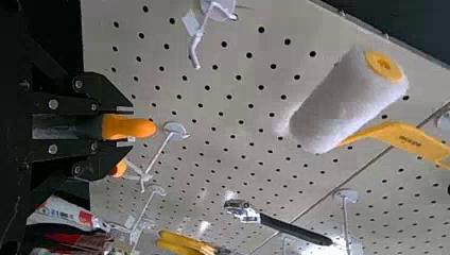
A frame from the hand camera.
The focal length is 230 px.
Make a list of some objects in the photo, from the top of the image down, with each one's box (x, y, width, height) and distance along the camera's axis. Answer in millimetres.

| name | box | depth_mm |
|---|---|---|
| white paint roller | [290, 47, 119, 106] | 132 |
| white pegboard hook | [140, 122, 51, 71] | 328 |
| white pegboard hook | [334, 189, 24, 66] | 356 |

